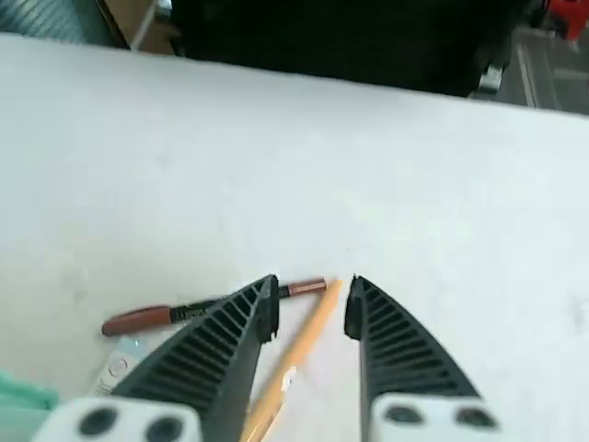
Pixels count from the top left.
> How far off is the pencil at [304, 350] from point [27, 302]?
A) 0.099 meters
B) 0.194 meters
B) 0.194 meters
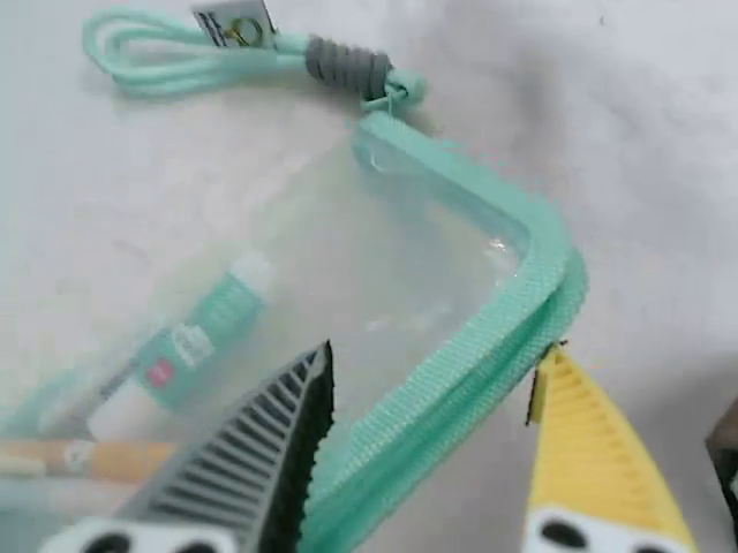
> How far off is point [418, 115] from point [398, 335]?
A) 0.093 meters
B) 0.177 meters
A) 0.093 meters
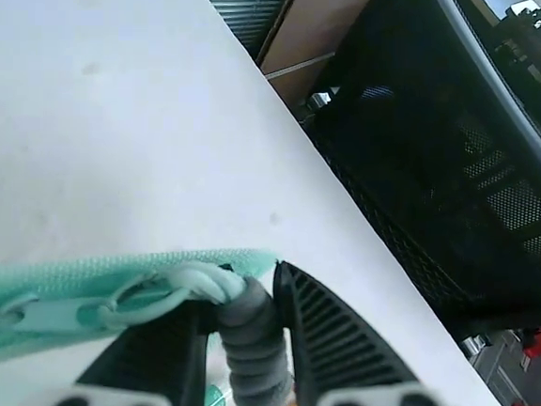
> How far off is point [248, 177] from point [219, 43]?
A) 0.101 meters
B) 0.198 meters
B) 0.198 meters
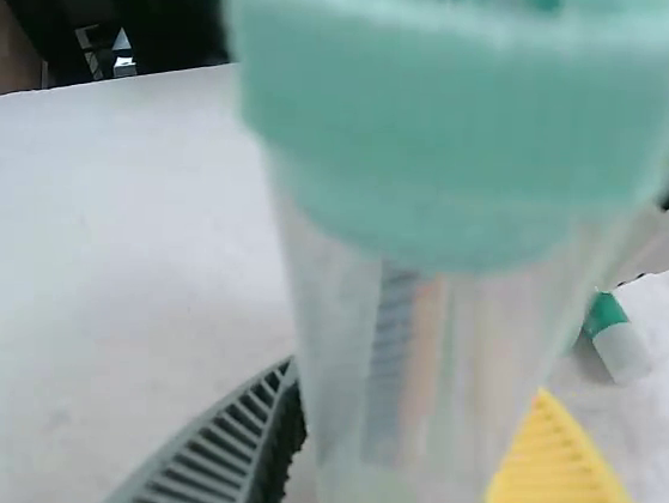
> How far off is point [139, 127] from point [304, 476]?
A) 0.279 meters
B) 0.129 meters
A) 0.279 meters
